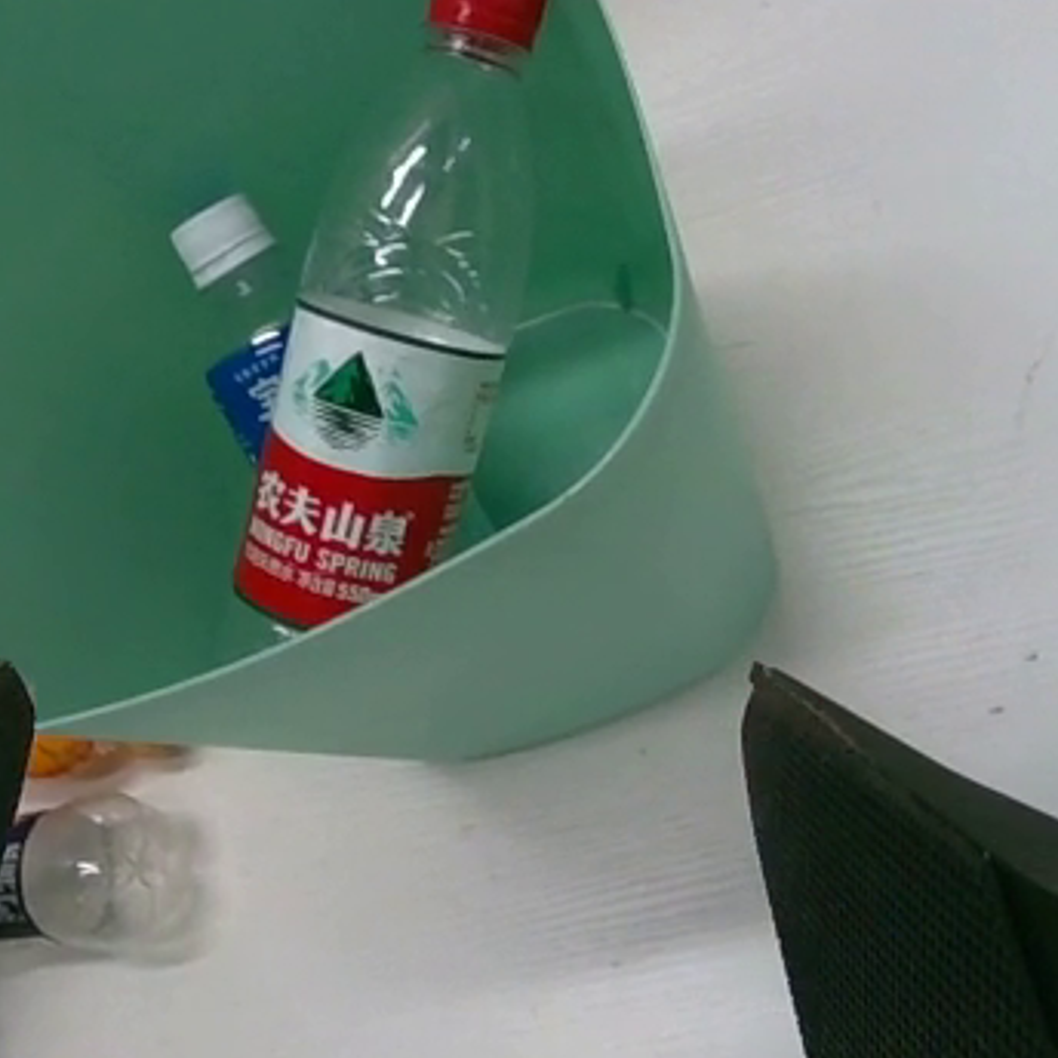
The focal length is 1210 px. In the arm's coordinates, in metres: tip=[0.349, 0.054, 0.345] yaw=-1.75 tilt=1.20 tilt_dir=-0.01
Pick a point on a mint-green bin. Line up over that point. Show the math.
Mint-green bin: pixel (195, 50)
Spot straight below the gripper: (762, 840)
Error right in the picture ≈ -0.120 m
Error up in the picture ≈ 0.218 m
Picture right, in the arm's axes = (cos(yaw), sin(yaw)) = (cos(-1.75), sin(-1.75)) = (-0.178, -0.984)
Picture up, in the arm's axes = (-sin(yaw), cos(yaw)) = (0.984, -0.178)
Move = error right * picture right + error up * picture up = -0.120 * (-0.178, -0.984) + 0.218 * (0.984, -0.178) = (0.236, 0.079) m
Goal = tip + move = (0.349, 0.054) + (0.236, 0.079) = (0.585, 0.133) m
Distance to move = sqrt(0.236^2 + 0.079^2) = 0.249 m
Lined up before the move (within 0.02 m)? 0.249 >= 0.02, so no
